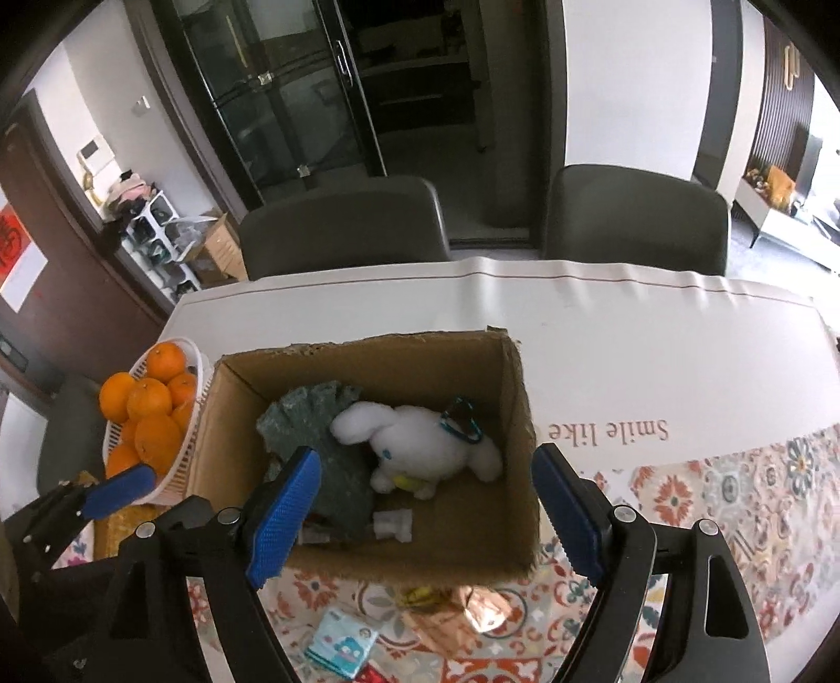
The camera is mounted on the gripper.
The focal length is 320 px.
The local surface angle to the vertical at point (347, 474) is 20 deg.
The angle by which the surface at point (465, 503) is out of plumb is 90 deg.
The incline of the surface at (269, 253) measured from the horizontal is 69 deg.
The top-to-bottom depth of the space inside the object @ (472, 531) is 13.8 cm.
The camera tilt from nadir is 36 deg.
